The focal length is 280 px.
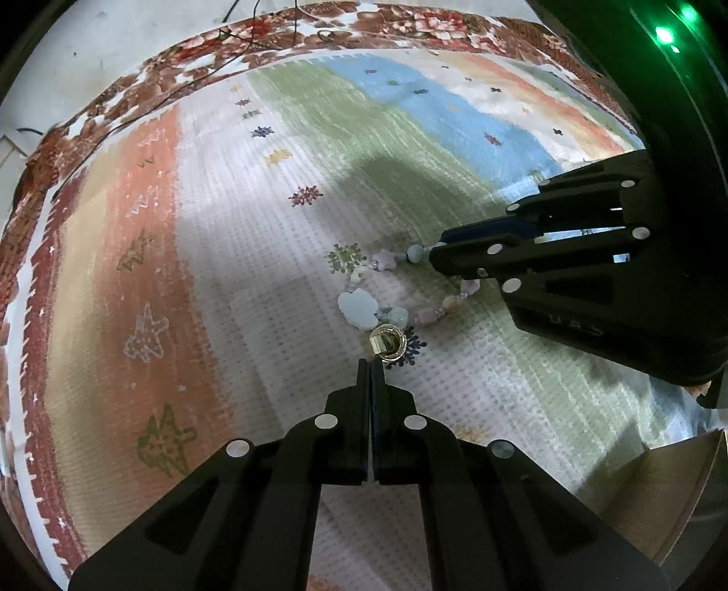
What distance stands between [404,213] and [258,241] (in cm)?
9.3

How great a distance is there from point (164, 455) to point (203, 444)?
28 mm

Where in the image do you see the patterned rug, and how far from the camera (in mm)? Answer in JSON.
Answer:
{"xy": [273, 272], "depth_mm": 149}

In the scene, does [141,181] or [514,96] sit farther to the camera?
[514,96]

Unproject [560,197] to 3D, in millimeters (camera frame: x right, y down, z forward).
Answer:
(88, -47, 99)

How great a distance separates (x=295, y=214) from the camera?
0.169 metres

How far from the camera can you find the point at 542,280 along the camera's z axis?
0.252ft

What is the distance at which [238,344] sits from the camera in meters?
0.129

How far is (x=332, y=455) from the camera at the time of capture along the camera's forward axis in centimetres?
6.6

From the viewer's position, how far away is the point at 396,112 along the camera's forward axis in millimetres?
241

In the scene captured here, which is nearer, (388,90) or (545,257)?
(545,257)

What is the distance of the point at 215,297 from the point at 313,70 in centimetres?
38.0

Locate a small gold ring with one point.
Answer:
(386, 343)

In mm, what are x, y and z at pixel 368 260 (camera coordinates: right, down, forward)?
(0, -22, 155)

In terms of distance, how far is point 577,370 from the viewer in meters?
0.127

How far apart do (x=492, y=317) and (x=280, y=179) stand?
0.563ft

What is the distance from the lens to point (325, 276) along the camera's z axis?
0.489ft

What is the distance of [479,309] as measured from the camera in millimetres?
142

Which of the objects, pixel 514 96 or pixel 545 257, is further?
pixel 514 96
